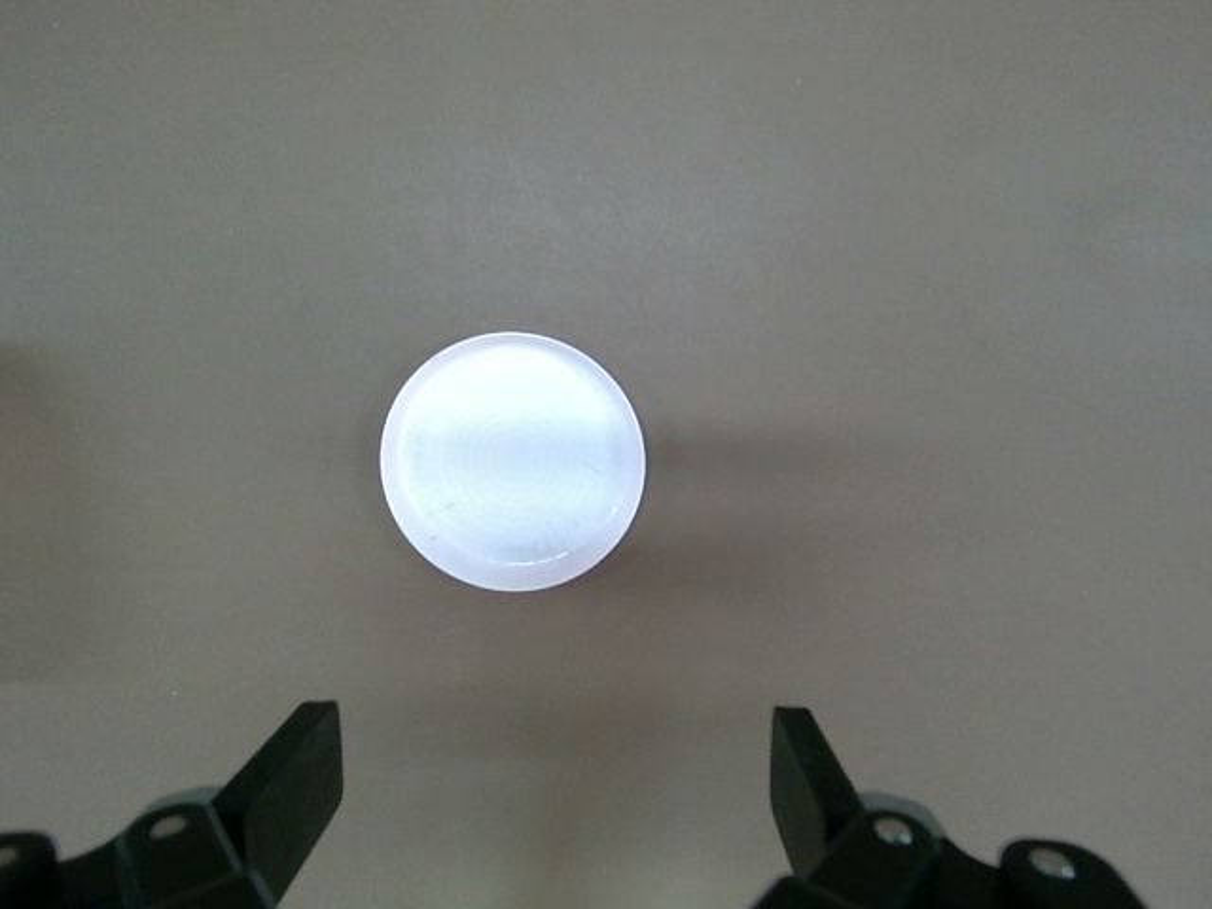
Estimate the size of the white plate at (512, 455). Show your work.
Physical span ≈ 18.5 cm
Opposite edges: (381, 462), (644, 462)
Span in the image = 644 − 381 = 263 px
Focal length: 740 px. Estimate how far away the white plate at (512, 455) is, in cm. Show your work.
Depth = focal length × physical span / span in the image = 740 × 18.5 / 263 = 52.1 cm
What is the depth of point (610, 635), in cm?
55.2
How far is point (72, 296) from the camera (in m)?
0.503
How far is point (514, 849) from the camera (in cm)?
58.1
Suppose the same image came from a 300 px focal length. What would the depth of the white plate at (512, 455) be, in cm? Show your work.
Depth = focal length × physical span / span in the image = 300 × 18.5 / 263 = 21.1 cm
